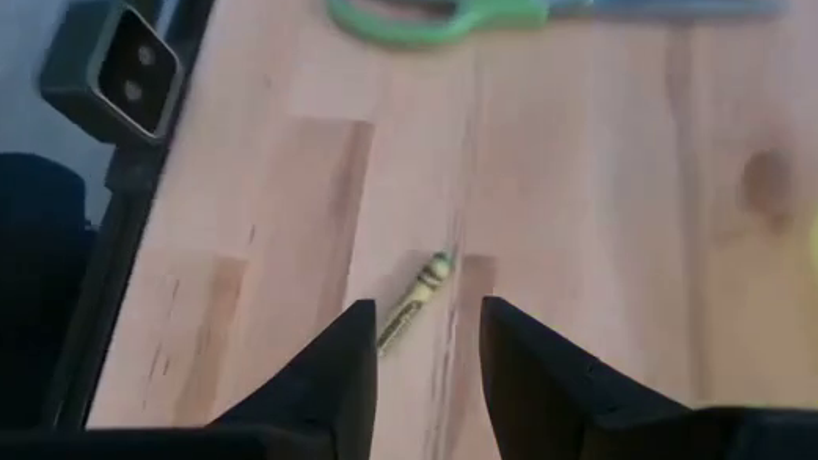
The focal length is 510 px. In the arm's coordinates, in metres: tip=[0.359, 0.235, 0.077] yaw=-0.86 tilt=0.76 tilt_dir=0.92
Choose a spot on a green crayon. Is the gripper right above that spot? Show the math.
Green crayon: pixel (413, 308)
Spot straight below the gripper: (451, 364)
Error right in the picture ≈ -0.013 m
Error up in the picture ≈ 0.020 m
Picture right, in the arm's axes = (cos(yaw), sin(yaw)) = (cos(-0.86), sin(-0.86)) = (0.652, -0.758)
Picture up, in the arm's axes = (-sin(yaw), cos(yaw)) = (0.758, 0.652)
Move = error right × picture right + error up × picture up = -0.013 × (0.652, -0.758) + 0.020 × (0.758, 0.652) = (0.007, 0.023) m
Goal = tip + move = (0.359, 0.235) + (0.007, 0.023) = (0.366, 0.258) m
Distance to move = √(0.007² + 0.023²) = 0.024 m
Lined up (within 0.02 m)? 0.024 ≥ 0.02, so no
